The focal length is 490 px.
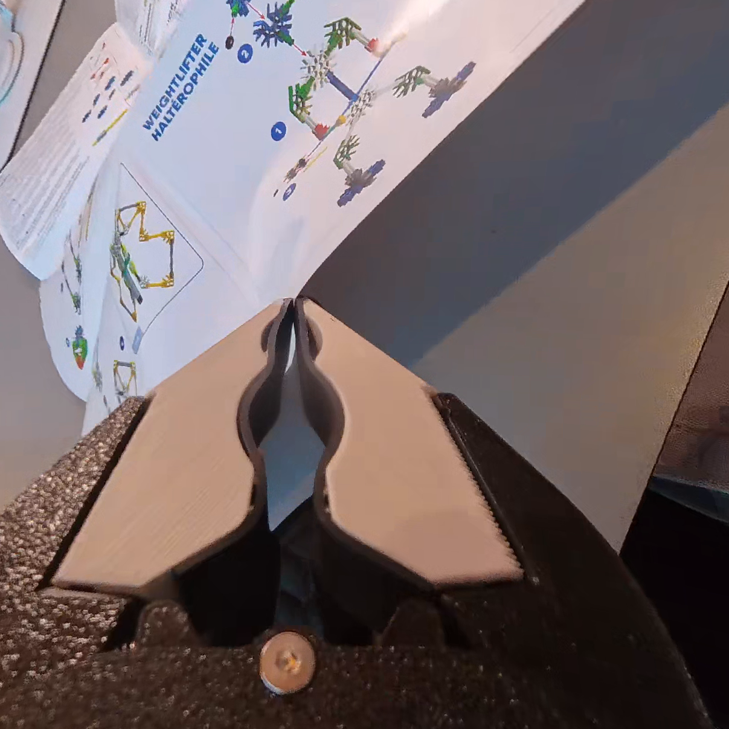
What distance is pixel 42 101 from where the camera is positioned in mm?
424

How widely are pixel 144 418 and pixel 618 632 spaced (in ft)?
0.26

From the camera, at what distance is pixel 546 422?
187mm

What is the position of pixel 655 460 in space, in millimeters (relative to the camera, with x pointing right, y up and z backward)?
(91, -30, -171)

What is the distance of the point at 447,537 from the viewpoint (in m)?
0.07

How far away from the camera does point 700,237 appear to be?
0.18m

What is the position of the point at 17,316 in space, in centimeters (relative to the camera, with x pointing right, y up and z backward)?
(-29.4, 4.1, -37.2)

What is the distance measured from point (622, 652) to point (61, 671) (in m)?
0.06

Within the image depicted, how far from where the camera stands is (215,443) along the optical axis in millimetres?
83

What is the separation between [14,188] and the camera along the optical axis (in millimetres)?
410

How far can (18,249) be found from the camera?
0.38 m

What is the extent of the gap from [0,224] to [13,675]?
19.30 inches

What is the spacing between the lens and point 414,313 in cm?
21.7

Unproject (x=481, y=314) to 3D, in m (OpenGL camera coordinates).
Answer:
(0.045, 0.020, -0.204)

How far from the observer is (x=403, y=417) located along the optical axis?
0.309 feet
